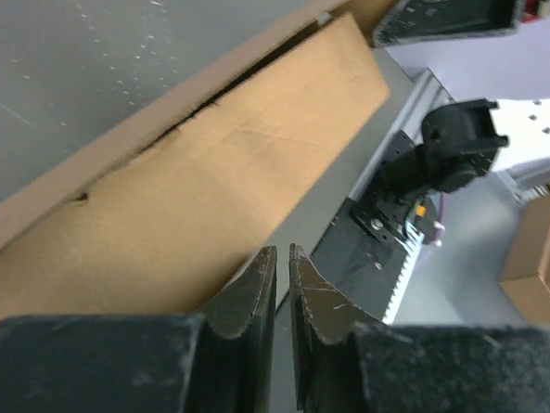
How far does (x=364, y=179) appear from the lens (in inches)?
18.87

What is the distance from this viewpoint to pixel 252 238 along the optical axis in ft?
0.49

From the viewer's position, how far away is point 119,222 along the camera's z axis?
0.396 ft

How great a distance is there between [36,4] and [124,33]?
7.4 cm

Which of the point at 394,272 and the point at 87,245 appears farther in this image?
the point at 394,272

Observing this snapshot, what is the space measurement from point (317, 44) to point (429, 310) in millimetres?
392

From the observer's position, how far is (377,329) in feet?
0.11

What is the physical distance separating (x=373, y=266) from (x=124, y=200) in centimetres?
35.7

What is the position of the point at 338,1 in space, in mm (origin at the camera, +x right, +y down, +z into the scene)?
(35, -111, 194)

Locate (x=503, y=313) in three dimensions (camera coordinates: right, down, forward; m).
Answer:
(0.353, 0.165, 0.550)

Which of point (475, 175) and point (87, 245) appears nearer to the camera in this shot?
point (87, 245)

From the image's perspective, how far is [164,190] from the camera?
0.13 m

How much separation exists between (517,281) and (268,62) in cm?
56.3

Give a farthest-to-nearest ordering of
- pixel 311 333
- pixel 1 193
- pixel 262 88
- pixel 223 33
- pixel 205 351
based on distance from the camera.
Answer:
pixel 223 33, pixel 1 193, pixel 262 88, pixel 311 333, pixel 205 351

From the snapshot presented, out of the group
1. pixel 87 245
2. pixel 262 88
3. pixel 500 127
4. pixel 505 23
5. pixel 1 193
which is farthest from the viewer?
pixel 500 127

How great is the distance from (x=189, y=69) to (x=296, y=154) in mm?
269

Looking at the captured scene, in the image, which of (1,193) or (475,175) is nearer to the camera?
(1,193)

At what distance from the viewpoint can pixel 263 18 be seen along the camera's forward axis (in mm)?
484

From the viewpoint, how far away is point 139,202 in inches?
4.96

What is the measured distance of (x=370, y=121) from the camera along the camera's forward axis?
0.53 m

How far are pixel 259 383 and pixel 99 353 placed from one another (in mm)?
59

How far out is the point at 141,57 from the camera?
0.36m

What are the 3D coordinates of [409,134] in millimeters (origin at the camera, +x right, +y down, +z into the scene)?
(213, -115, 570)
